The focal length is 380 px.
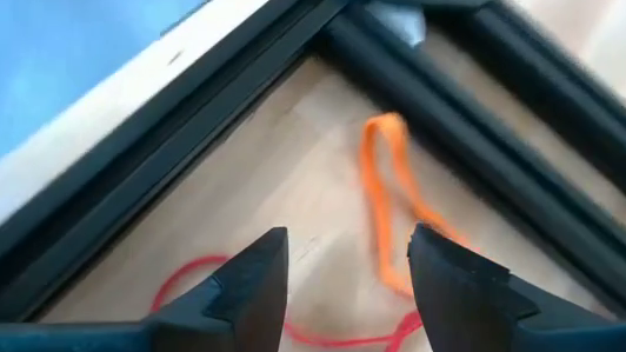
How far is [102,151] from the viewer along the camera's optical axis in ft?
0.35

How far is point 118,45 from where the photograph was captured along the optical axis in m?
0.14

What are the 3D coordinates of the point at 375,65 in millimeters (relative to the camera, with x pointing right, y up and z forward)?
(23, 41, 142)

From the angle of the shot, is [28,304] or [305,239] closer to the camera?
[28,304]

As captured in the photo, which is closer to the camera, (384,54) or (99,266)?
(99,266)

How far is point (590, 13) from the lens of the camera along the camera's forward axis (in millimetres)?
208

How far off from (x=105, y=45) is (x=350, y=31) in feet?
0.29

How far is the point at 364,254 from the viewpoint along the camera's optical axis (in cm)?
13.7

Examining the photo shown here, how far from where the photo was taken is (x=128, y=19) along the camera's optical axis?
0.470 ft

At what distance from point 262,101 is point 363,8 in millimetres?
52

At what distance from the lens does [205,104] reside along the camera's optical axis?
0.12 metres

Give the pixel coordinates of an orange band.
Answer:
[387,188]

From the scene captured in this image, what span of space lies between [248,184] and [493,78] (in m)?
0.12

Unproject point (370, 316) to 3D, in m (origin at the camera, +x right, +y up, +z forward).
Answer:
(0.020, -0.048, 0.131)

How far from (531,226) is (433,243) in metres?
0.09

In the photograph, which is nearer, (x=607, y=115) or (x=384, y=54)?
(x=384, y=54)

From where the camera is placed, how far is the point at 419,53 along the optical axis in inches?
5.77

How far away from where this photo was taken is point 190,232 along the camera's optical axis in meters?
0.12
